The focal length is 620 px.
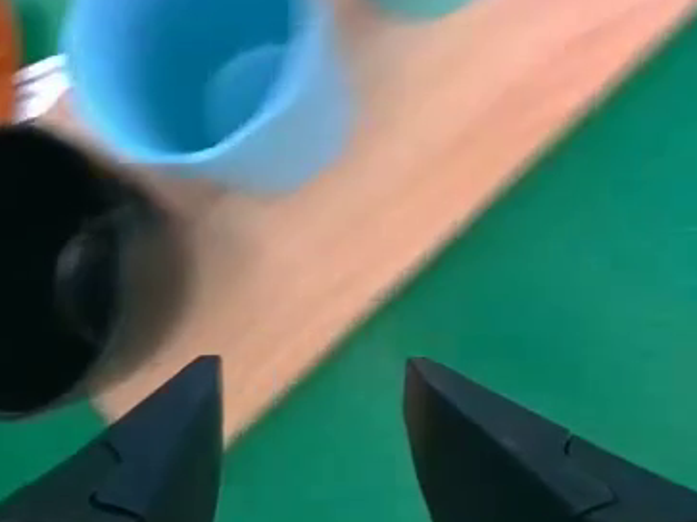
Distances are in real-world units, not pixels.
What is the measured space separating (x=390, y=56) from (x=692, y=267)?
0.531ft

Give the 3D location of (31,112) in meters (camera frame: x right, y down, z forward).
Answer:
(-0.197, -0.093, 0.369)

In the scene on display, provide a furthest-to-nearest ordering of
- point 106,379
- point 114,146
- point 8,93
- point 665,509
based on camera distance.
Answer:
1. point 8,93
2. point 106,379
3. point 114,146
4. point 665,509

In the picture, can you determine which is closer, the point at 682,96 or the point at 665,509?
the point at 665,509

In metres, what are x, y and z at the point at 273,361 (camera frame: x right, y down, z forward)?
(-0.035, 0.046, 0.283)

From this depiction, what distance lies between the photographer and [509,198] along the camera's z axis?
0.311m

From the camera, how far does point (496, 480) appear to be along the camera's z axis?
79mm

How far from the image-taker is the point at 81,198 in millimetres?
303

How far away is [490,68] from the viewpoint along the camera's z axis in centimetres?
27.5

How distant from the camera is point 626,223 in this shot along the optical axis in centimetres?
30.0

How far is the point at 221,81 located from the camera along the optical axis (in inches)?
11.12

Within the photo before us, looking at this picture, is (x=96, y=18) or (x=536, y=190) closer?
(x=96, y=18)

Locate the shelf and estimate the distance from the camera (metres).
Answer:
(321, 260), 0.283 metres

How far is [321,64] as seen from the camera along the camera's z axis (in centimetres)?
20.7

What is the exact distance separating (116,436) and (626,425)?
0.897ft

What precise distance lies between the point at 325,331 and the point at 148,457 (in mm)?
214

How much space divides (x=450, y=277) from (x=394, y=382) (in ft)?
0.193

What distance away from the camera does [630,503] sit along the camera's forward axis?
6.5 cm
